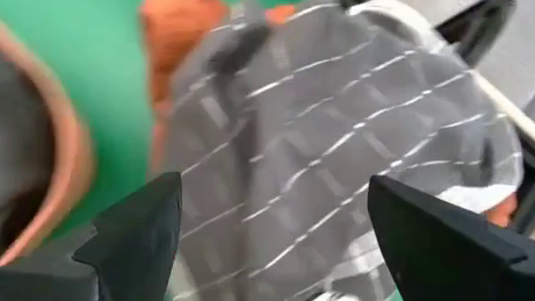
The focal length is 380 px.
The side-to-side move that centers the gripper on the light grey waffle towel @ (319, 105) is 33 millimetres to the right.
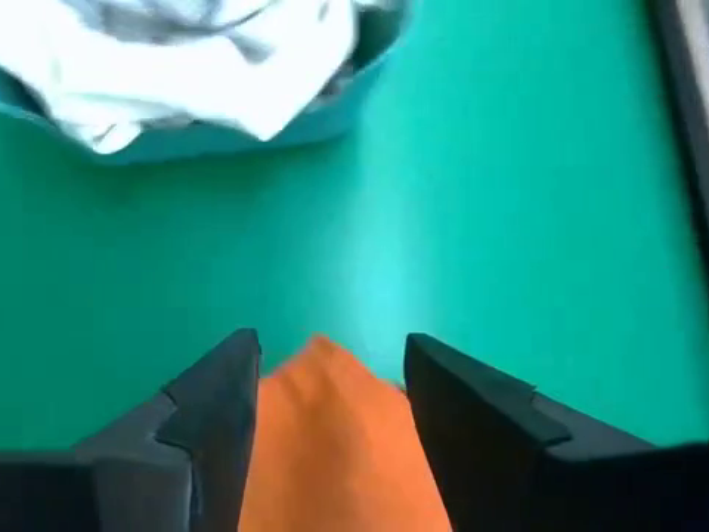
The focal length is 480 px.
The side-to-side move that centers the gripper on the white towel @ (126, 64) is 110 millimetres to the left.
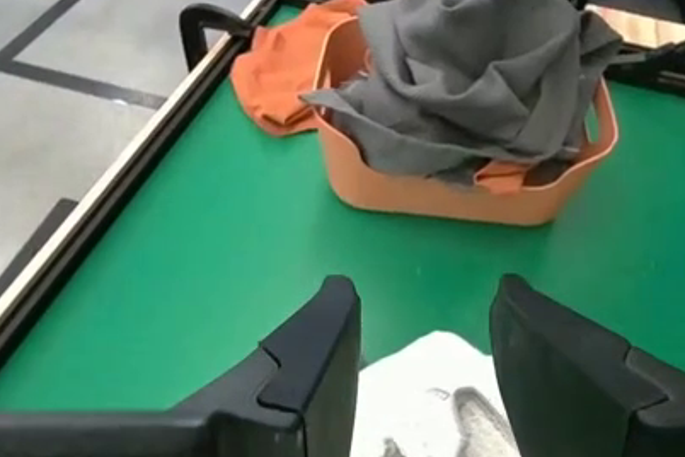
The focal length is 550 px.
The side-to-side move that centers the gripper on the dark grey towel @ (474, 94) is 73 millimetres to the right.
